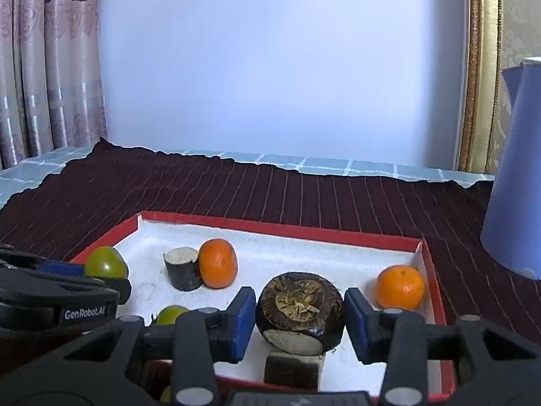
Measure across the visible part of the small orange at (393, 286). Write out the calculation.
Actual size ≈ 4.0 cm
Opposite edges: (376, 285), (425, 289)
Size in the image = √((425 − 376)² + (289 − 285)²) = 49 px
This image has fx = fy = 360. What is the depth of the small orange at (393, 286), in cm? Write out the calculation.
Depth = focal length × actual size / size in the image = 360 × 4.0 / 49 = 29.4 cm
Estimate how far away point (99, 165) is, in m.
0.66
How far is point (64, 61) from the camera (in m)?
0.98
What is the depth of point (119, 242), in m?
0.34
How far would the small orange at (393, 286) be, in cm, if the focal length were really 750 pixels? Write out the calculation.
Depth = focal length × actual size / size in the image = 750 × 4.0 / 49 = 61.2 cm
